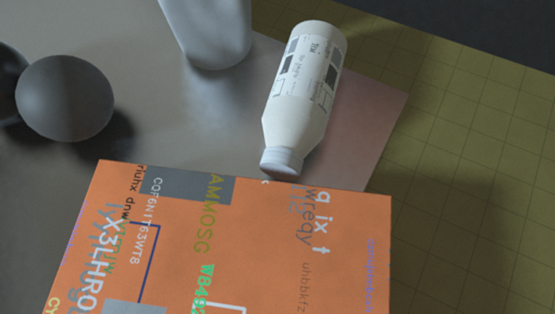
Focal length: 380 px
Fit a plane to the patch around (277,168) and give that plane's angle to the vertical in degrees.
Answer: 0 degrees
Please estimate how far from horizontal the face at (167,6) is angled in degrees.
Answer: 86 degrees
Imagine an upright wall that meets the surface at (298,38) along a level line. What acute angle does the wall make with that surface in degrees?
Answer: 56 degrees
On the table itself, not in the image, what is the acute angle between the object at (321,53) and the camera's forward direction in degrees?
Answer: 19 degrees
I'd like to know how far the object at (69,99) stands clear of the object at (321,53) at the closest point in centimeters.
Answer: 11.9 cm
